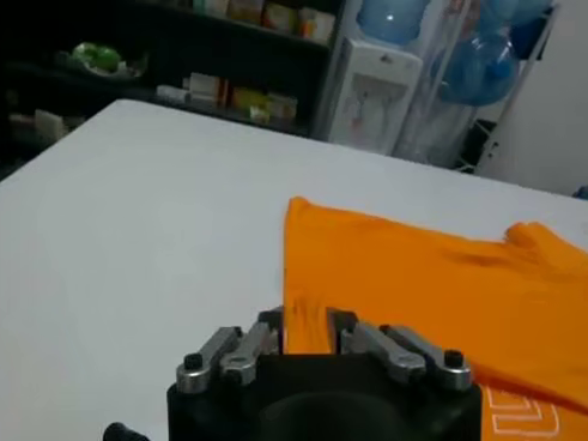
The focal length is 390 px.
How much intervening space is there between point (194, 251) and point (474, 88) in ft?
5.144

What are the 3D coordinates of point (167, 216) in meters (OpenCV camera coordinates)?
(-0.139, -0.005, 0.429)

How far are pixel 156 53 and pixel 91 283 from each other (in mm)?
1850

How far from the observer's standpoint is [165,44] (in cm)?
186.9

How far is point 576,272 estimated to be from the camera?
1.702 ft

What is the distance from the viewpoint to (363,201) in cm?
56.5

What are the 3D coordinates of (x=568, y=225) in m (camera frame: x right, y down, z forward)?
(0.467, 0.009, 0.666)

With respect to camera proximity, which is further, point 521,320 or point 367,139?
point 367,139

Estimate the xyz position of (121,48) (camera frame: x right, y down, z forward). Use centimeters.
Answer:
(-82.8, -82.3, 187.8)

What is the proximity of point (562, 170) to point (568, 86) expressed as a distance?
0.475m

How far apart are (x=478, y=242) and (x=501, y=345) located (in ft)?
0.611

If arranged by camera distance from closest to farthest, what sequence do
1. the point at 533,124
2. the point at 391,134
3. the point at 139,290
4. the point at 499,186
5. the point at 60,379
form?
the point at 60,379 → the point at 139,290 → the point at 499,186 → the point at 391,134 → the point at 533,124

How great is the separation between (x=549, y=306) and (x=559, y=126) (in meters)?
2.078

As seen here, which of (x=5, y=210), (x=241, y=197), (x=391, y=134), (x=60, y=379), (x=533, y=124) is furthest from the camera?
(x=533, y=124)

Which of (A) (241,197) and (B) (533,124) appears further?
(B) (533,124)

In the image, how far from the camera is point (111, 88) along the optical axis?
171.3 cm

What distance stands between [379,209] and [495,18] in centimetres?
142.2

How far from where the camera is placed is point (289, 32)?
1.735m

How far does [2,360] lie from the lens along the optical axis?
251 millimetres

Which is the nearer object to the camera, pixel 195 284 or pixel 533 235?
pixel 195 284

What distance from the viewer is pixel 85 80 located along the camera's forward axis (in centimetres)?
169.5

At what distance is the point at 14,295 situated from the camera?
0.971ft

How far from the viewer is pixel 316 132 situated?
190.4cm
